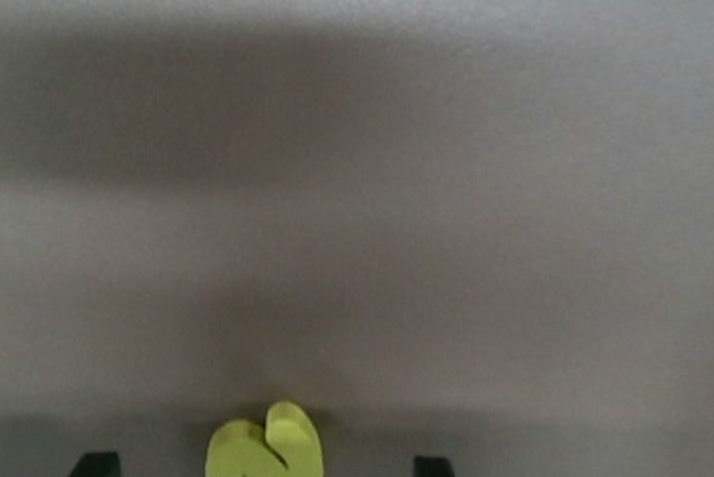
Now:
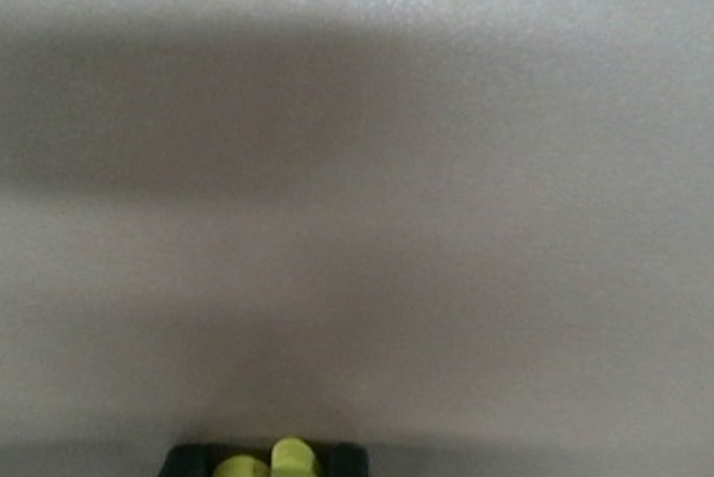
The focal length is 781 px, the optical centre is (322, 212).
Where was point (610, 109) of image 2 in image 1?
[543, 91]
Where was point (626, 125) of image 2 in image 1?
[559, 105]
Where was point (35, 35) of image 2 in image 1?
[11, 29]
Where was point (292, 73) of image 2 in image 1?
[249, 61]
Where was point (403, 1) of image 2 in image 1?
out of view
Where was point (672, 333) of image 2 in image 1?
[608, 298]
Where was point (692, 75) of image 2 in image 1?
[619, 58]
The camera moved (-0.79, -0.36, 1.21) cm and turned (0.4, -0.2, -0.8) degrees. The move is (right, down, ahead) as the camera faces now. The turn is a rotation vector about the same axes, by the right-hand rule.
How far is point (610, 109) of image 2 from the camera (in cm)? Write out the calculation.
Match in image 1: (543, 91)
Lens distortion: small
Without the rotation = (543, 91) rotated by (-0.4, 0.2, 0.8) degrees = (547, 100)
Shift in x = 547 − 610 = -63 px
Pixels from centre = 547 − 322 = 225 px
Depth = (focal length × move right − pixels from centre × move ahead) ÷ shift = (781 × (-0.79) − 225 × 1.21) ÷ (-63) = (-616.99 − 272.25) ÷ (-63) = -889.24 ÷ (-63) = 14.1 cm
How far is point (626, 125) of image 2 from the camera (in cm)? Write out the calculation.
Match in image 1: (559, 105)
Lens distortion: small
Without the rotation = (559, 105) rotated by (-0.4, 0.2, 0.8) degrees = (563, 114)
Shift in x = 563 − 626 = -63 px
Pixels from centre = 563 − 322 = 241 px
Depth = (focal length × move right − pixels from centre × move ahead) ÷ shift = (781 × (-0.79) − 241 × 1.21) ÷ (-63) = (-616.99 − 291.61) ÷ (-63) = -908.6 ÷ (-63) = 14.4 cm
